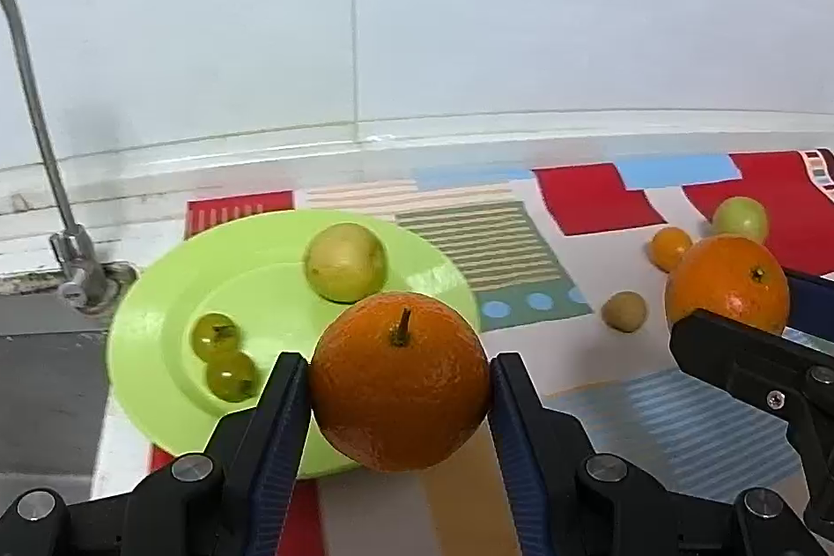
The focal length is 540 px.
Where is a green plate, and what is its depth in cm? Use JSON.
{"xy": [239, 268], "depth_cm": 35.6}
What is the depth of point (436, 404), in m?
0.103
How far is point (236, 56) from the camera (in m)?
0.386
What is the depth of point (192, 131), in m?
0.412
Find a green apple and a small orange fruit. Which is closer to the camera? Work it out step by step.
Green apple: pixel (739, 216), depth ≈ 36.9 cm
Small orange fruit: pixel (402, 391), depth ≈ 10.2 cm
Depths: 10.2 < 36.9
Closer to the camera: small orange fruit
